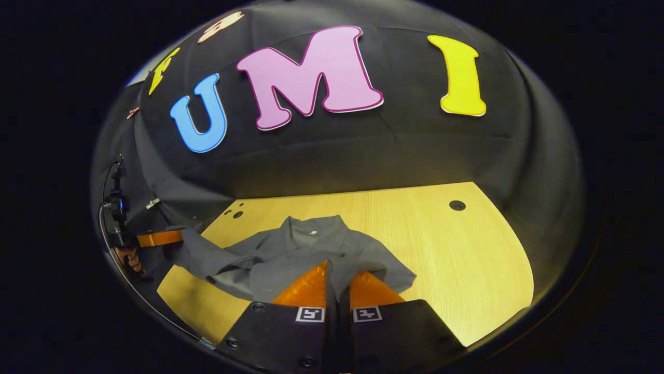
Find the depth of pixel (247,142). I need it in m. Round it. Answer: Maybe 0.48 meters.
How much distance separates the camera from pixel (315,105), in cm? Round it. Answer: 38 centimeters from the camera.
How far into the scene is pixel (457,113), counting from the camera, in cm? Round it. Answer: Looks like 31 centimeters.
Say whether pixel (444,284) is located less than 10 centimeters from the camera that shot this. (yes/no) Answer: no
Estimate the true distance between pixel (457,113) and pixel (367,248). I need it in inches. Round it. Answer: The distance is about 19 inches.
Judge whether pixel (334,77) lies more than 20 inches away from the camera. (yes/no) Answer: no
